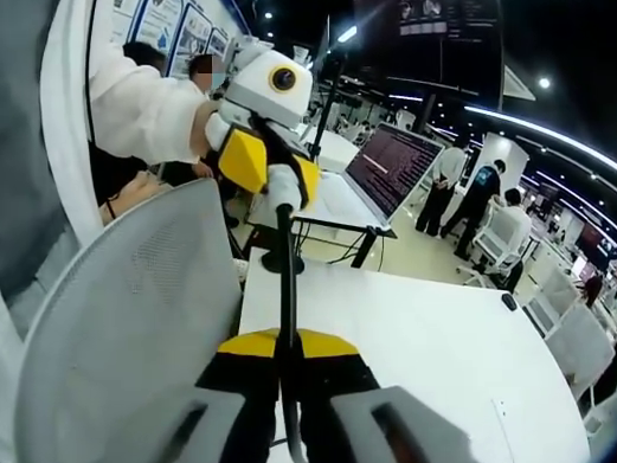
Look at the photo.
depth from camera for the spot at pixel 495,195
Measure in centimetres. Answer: About 265.3 centimetres
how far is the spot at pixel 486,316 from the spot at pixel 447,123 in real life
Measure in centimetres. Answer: About 570.7 centimetres
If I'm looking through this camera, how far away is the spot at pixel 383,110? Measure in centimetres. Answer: About 435.7 centimetres
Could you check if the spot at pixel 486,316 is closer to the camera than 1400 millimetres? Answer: Yes
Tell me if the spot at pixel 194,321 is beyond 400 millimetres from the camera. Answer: No
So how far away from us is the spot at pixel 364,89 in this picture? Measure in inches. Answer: About 171.4 inches
